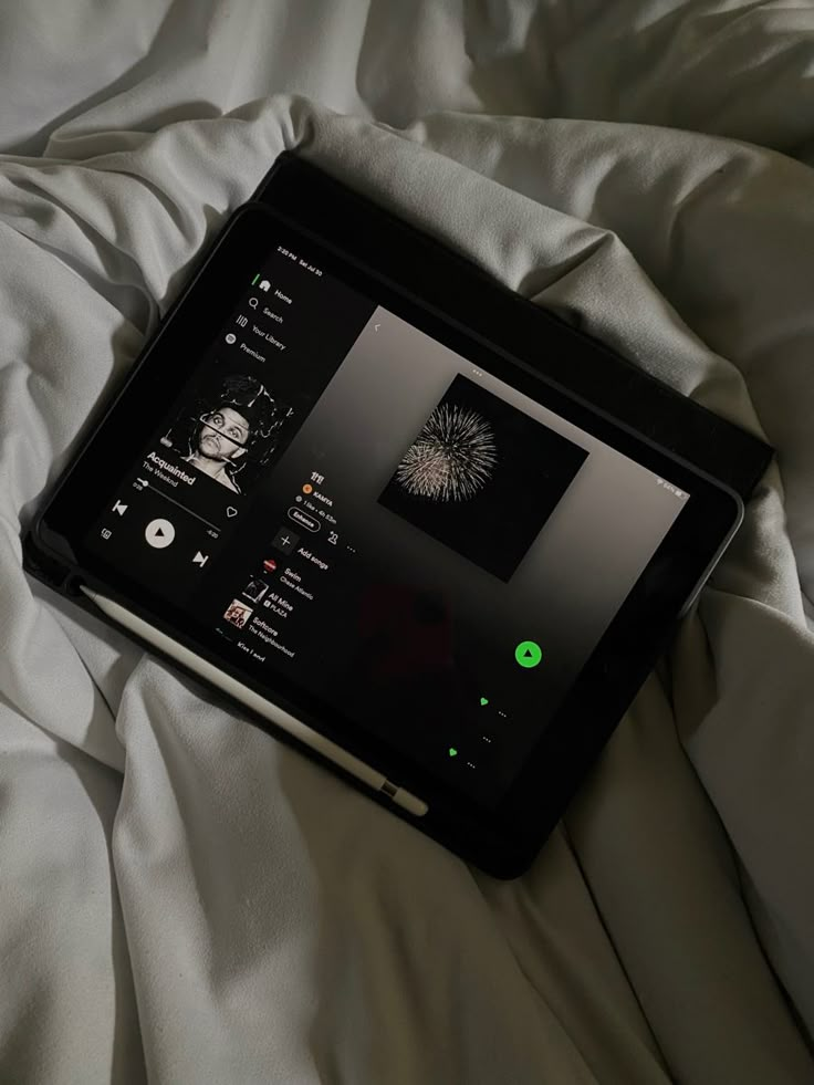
Operator: Under 30 centimeters from the camera, the apple pencil?
A) No
B) Yes
Robot: A) No
Operator: Depth reading at the black tablet case?
A) 323.5 centimeters
B) 70.4 centimeters
C) 150.9 centimeters
D) 693.8 centimeters
Robot: B) 70.4 centimeters
Operator: What's the depth to the tablet?
A) 68.2 centimeters
B) 34.2 centimeters
C) 136.3 centimeters
D) 272.2 centimeters
Robot: A) 68.2 centimeters
Operator: Let me know the depth of point [216, 372].
A) 68.7 centimeters
B) 148.5 centimeters
Robot: A) 68.7 centimeters
Operator: I want to know how far point [786, 201] is from the camera.
A) 69.0 centimeters
B) 35.1 centimeters
C) 49.3 centimeters
Robot: A) 69.0 centimeters
